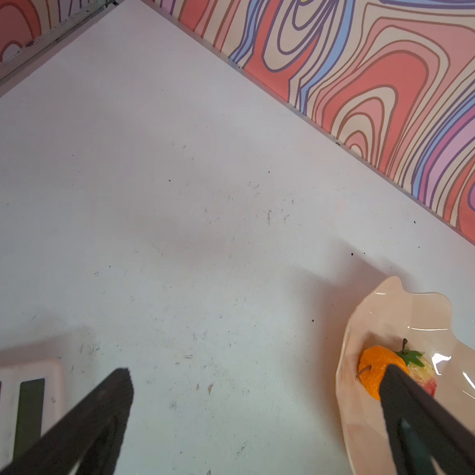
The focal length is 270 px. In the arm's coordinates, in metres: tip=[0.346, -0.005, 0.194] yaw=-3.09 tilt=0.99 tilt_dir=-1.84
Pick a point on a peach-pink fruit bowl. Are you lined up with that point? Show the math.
Peach-pink fruit bowl: at (362, 428)
Where the gripper would land if lowered vertically: (160, 378)
Offset right in the picture ≈ 0.221 m
Offset up in the picture ≈ -0.049 m
Picture right, in the arm's axes = (cos(yaw), sin(yaw)) = (cos(-3.09), sin(-3.09)) = (-0.999, -0.052)
Picture up, in the arm's axes = (-sin(yaw), cos(yaw)) = (0.052, -0.999)
Move = offset right × picture right + offset up × picture up = 0.221 × (-0.999, -0.052) + (-0.049) × (0.052, -0.999) = (-0.223, 0.037) m
New position = tip + move = (0.346, -0.005) + (-0.223, 0.037) = (0.123, 0.032) m
Distance to move = √((-0.223)² + 0.037²) = 0.226 m
Lined up (within 0.02 m)? 0.226 ≥ 0.02, so no
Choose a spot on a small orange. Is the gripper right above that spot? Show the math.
Small orange: at (377, 366)
Where the gripper would land if lowered vertically: (160, 378)
Offset right in the picture ≈ 0.221 m
Offset up in the picture ≈ 0.008 m
Picture right, in the arm's axes = (cos(yaw), sin(yaw)) = (cos(-3.09), sin(-3.09)) = (-0.999, -0.052)
Picture up, in the arm's axes = (-sin(yaw), cos(yaw)) = (0.052, -0.999)
Move = offset right × picture right + offset up × picture up = 0.221 × (-0.999, -0.052) + 0.008 × (0.052, -0.999) = (-0.220, -0.019) m
New position = tip + move = (0.346, -0.005) + (-0.220, -0.019) = (0.126, -0.024) m
Distance to move = √((-0.220)² + (-0.019)²) = 0.221 m
Lined up (within 0.02 m)? 0.221 ≥ 0.02, so no
